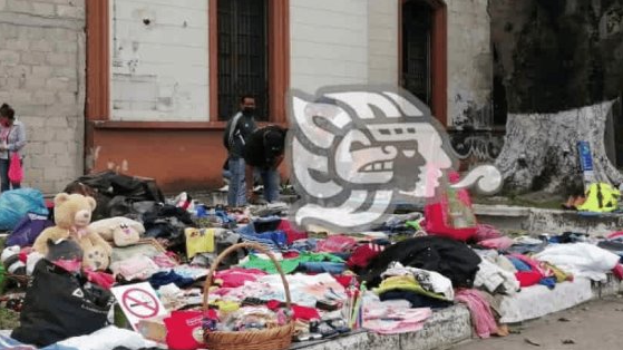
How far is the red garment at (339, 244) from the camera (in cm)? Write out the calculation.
Endpoints: (316, 244), (356, 244)
Real size ≈ 36.0 cm
Size in pixels = 356 − 316 = 40 px
Focal length ≈ 980 px
Depth = focal length × real size / size in pixels = 980 × 36.0 / 40 = 882.0 cm
